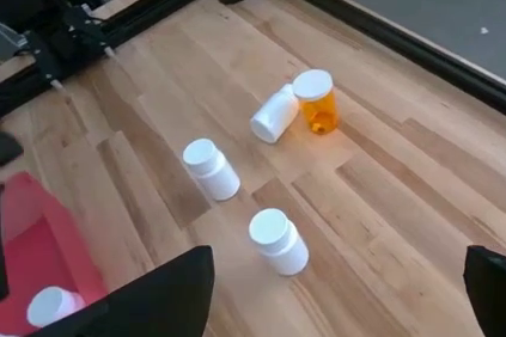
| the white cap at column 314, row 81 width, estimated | 5 cm |
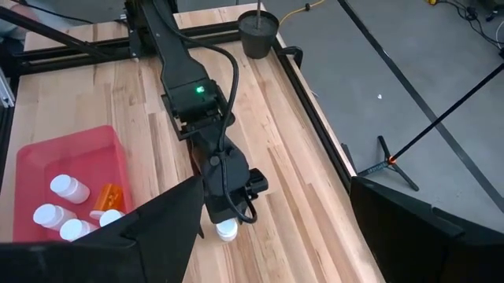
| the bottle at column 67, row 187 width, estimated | 4 cm |
